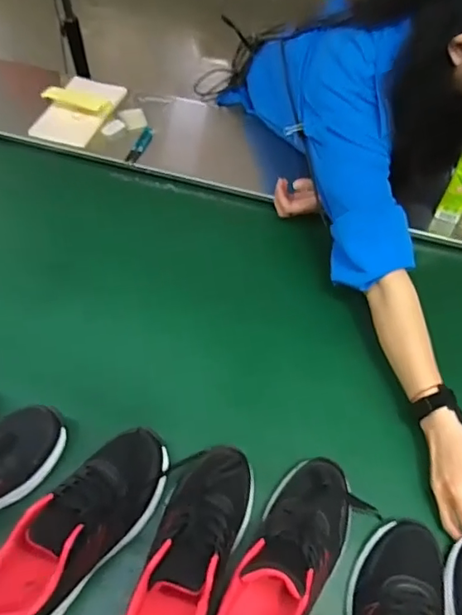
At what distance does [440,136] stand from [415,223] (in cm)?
18.0

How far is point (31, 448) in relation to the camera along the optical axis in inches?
25.33

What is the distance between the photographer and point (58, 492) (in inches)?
22.76

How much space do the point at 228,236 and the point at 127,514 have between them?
516 millimetres

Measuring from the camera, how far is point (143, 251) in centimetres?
94.5

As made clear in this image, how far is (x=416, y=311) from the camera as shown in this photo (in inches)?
27.97

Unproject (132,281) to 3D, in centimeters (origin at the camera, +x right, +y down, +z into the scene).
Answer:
(-17.9, -4.7, 93.7)

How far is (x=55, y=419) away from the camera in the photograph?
0.678 m

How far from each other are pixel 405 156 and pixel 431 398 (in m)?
0.388

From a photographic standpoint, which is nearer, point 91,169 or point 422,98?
point 422,98

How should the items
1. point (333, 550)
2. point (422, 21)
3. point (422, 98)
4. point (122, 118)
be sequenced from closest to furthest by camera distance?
point (333, 550) → point (422, 21) → point (422, 98) → point (122, 118)

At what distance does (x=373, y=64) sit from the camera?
74.1 cm

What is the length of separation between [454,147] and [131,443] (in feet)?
2.232

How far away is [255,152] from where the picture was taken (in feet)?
3.867

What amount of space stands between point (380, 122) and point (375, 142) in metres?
0.030

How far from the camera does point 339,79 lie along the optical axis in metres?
0.765

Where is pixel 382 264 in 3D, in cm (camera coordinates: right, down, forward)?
(21.6, -6.1, 73.2)

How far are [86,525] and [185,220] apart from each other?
0.560 meters

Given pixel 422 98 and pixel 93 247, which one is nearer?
pixel 422 98

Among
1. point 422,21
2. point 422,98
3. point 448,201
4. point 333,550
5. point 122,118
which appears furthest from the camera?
point 122,118

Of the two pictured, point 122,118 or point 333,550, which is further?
point 122,118

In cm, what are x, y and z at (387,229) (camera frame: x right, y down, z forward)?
(22.7, -11.3, 74.5)

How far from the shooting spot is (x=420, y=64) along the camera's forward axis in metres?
0.733
